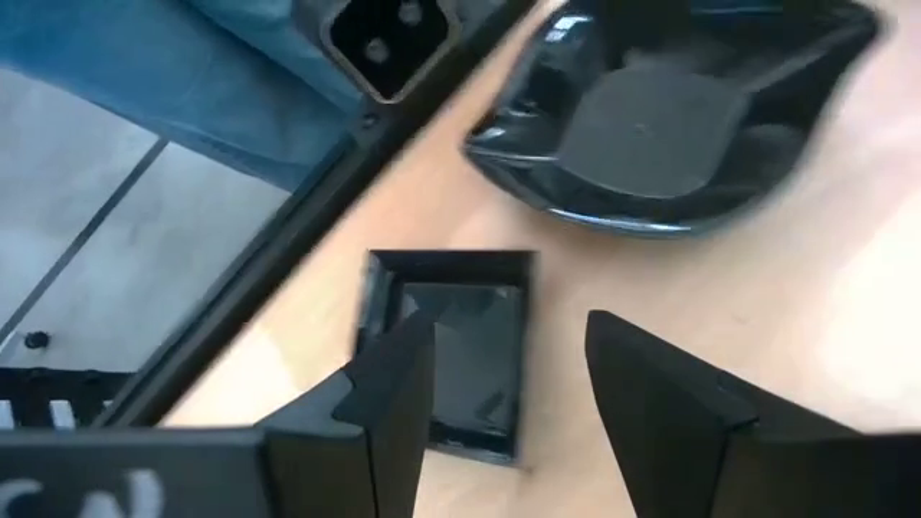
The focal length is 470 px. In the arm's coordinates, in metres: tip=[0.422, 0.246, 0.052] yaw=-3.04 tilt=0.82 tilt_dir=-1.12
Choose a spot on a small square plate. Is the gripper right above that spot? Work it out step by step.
Small square plate: at (459, 346)
Spot straight below the gripper: (541, 370)
Offset right in the image ≈ -0.027 m
Offset up in the image ≈ 0.010 m
Image right, in the arm's axes = (cos(yaw), sin(yaw)) = (cos(-3.04), sin(-3.04)) = (-0.995, -0.101)
Image up, in the arm's axes = (-sin(yaw), cos(yaw)) = (0.101, -0.995)
Move = offset right × image right + offset up × image up = -0.027 × (-0.995, -0.101) + 0.010 × (0.101, -0.995) = (0.028, -0.007) m
New position = tip + move = (0.422, 0.246) + (0.028, -0.007) = (0.450, 0.239) m
Distance to move = √(0.028² + (-0.007)²) = 0.029 m
Lined up (within 0.02 m)? 0.029 ≥ 0.02, so no
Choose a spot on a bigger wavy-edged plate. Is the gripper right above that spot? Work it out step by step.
Bigger wavy-edged plate: at (677, 123)
Spot straight below the gripper: (541, 370)
Offset right in the image ≈ 0.050 m
Offset up in the image ≈ 0.070 m
Image right, in the arm's axes = (cos(yaw), sin(yaw)) = (cos(-3.04), sin(-3.04)) = (-0.995, -0.101)
Image up, in the arm's axes = (-sin(yaw), cos(yaw)) = (0.101, -0.995)
Move = offset right × image right + offset up × image up = 0.050 × (-0.995, -0.101) + 0.070 × (0.101, -0.995) = (-0.043, -0.075) m
New position = tip + move = (0.422, 0.246) + (-0.043, -0.075) = (0.379, 0.171) m
Distance to move = √((-0.043)² + (-0.075)²) = 0.086 m
Lined up (within 0.02 m)? 0.086 ≥ 0.02, so no
